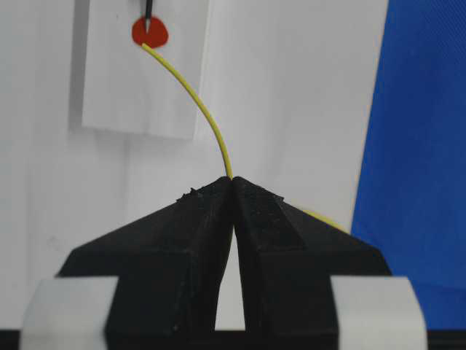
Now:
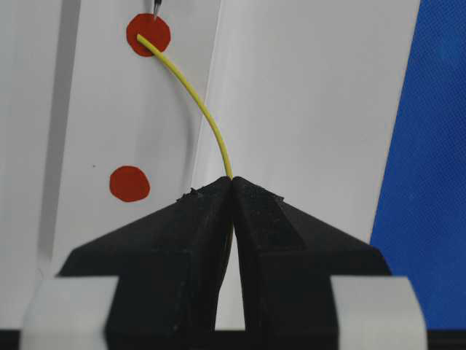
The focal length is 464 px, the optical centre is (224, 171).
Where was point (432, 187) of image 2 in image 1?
[427, 42]
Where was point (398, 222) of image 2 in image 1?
[397, 76]
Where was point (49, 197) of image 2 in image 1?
[78, 58]
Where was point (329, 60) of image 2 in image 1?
out of view
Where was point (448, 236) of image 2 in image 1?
[444, 89]
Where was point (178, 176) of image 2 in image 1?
[192, 23]
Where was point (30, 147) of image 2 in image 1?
[60, 12]
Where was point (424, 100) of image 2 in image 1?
out of view
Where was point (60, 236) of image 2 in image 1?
[90, 84]
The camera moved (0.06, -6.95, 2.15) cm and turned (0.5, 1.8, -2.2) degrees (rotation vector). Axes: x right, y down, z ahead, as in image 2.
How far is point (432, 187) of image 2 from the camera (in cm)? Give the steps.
In image 1: (427, 42)
Lens distortion: small
Corrected for the turn = (427, 42) rotated by (-0.5, -1.8, 2.2) degrees = (414, 56)
Disparity in y = 56 - 187 = -131 px
Pixels from centre = 56 - 171 = -115 px
Depth = (focal length * move down - pixels from centre * move ahead) / disparity = (464 * (-6.95) - (-115) * 2.15) / (-131) = (-3224.8 - (-247.25)) / (-131) = -2977.55 / (-131) = 22.7 cm
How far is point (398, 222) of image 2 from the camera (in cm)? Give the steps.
In image 1: (397, 76)
Lens distortion: small
Corrected for the turn = (397, 76) rotated by (-0.5, -1.8, 2.2) degrees = (384, 88)
Disparity in y = 88 - 222 = -134 px
Pixels from centre = 88 - 171 = -83 px
Depth = (focal length * move down - pixels from centre * move ahead) / disparity = (464 * (-6.95) - (-83) * 2.15) / (-134) = (-3224.8 - (-178.45)) / (-134) = -3046.35 / (-134) = 22.7 cm
